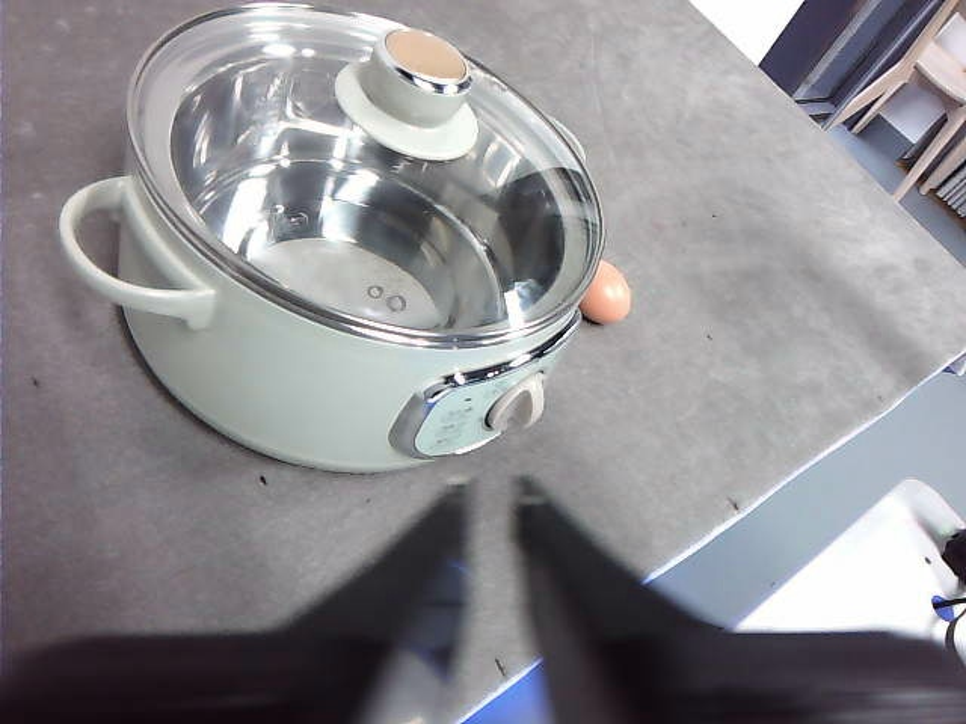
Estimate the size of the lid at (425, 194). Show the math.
Physical size ≈ 23.4 cm
Edge pixels: (129, 96), (600, 253)
Size in the image = √((600 − 129)² + (253 − 96)²) = 496 px
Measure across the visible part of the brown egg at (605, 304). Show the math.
Physical size ≈ 4.5 cm
Edge pixels: (597, 322), (621, 273)
Size in the image = √((621 − 597)² + (322 − 273)²) = 55 px
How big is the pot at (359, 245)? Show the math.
Physical size ≈ 21.3 cm
Edge pixels: (129, 129), (557, 356)
Size in the image = √((557 − 129)² + (356 − 129)²) = 484 px
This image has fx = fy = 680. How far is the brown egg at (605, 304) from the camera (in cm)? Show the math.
Distance from the camera = focal length × physical size ÷ size in the image = 680 × 4.5 ÷ 55 = 55.6 cm
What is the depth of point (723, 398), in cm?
55.3
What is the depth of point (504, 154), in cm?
42.0
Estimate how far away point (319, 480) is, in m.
0.38
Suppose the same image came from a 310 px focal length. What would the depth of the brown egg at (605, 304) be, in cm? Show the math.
Distance from the camera = focal length × physical size ÷ size in the image = 310 × 4.5 ÷ 55 = 25.4 cm
